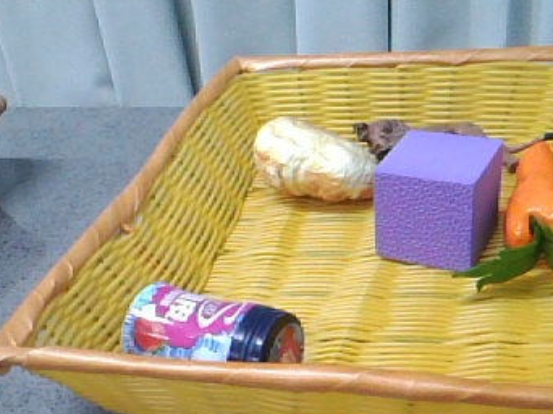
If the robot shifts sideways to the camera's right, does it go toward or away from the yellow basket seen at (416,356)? toward
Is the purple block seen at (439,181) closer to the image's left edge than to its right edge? no
